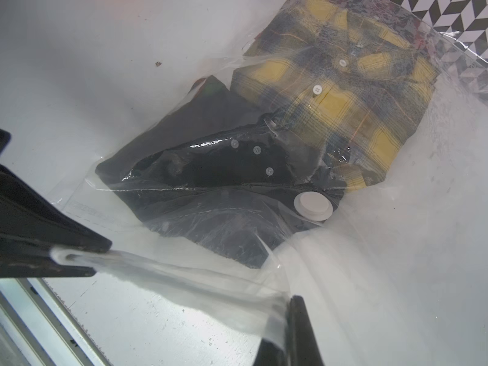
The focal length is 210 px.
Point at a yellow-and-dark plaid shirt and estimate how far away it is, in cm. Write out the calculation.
Pixel: (328, 47)
Edges: (270, 24), (406, 138)
Span in the image = √((406 - 270)² + (138 - 24)²) = 177 px
Real span ≈ 28.2 cm
Depth = focal length · real span / span in the image = 210 · 28.2 / 177 = 33.5 cm
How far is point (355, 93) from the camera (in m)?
0.295
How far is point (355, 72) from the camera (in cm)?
31.1
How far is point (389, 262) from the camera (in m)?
0.312
